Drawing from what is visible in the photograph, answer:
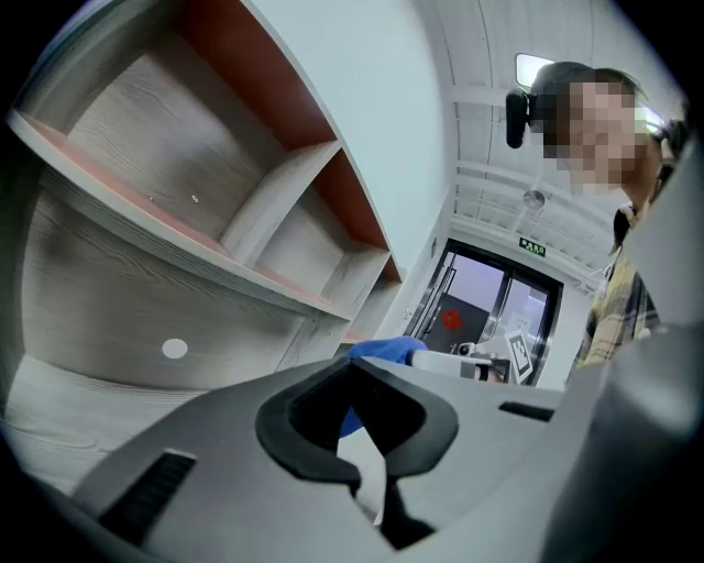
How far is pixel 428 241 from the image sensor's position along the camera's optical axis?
149.5cm

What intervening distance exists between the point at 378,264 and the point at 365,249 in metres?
0.07

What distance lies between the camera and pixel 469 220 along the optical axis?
189.3cm

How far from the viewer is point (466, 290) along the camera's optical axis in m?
2.30

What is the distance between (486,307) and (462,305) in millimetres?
379

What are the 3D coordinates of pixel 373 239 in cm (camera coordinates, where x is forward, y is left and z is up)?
(43.5, -5.8, 11.1)

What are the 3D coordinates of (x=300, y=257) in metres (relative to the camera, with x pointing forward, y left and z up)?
(0.389, 0.123, 0.055)

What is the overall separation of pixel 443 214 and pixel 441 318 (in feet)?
5.41

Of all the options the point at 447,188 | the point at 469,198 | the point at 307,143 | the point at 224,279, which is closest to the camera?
the point at 307,143

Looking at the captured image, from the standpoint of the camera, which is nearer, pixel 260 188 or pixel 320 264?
pixel 260 188

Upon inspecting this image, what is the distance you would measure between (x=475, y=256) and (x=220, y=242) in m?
3.03

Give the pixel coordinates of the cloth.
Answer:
[385,351]

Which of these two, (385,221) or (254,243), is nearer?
(254,243)

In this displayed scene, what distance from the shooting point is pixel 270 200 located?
0.631 feet

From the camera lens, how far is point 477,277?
2.28 meters

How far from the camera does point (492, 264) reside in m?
2.15

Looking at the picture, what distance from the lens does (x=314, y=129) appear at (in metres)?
0.18

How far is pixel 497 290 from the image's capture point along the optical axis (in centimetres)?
206.7
